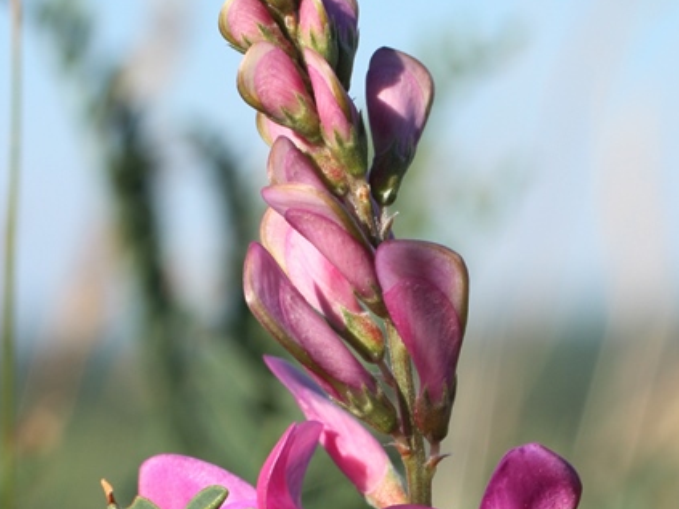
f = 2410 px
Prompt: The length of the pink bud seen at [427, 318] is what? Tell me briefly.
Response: around 0.5 inches

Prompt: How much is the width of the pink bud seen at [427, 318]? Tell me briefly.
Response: Close to 0.2 inches.

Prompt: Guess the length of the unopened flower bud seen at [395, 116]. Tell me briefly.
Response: Roughly 0.4 inches.

